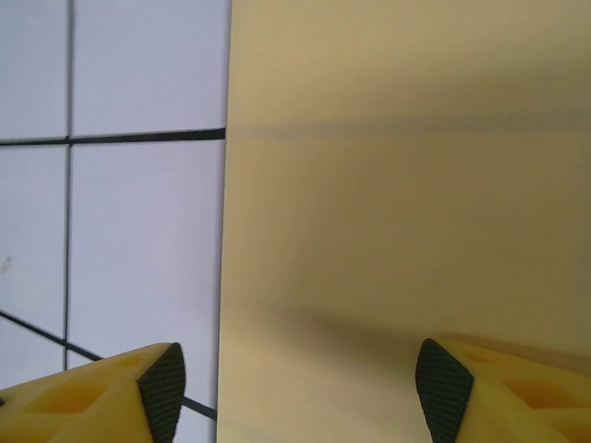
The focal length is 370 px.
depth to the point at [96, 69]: 6 inches.
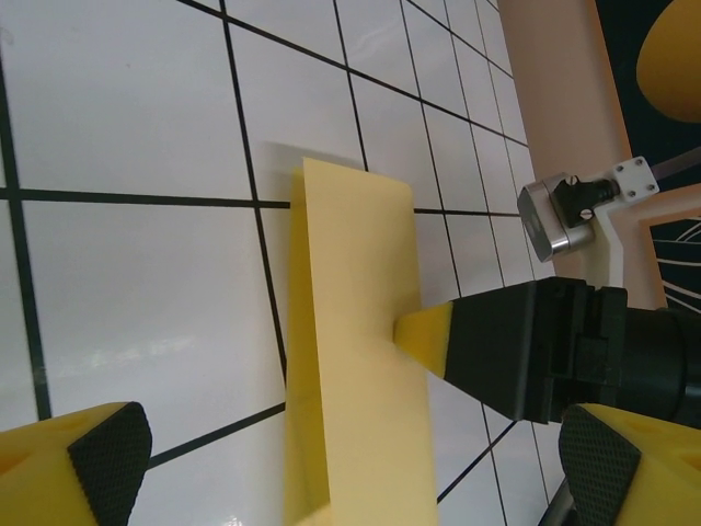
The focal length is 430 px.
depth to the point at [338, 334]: 8 inches.
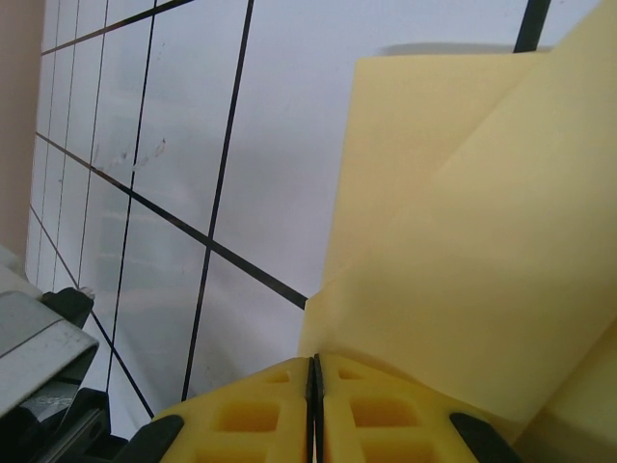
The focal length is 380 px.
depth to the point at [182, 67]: 7 inches.
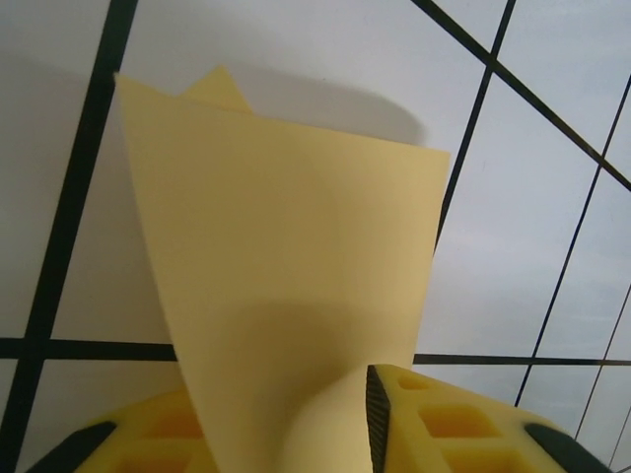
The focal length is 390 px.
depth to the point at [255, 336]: 3 inches.
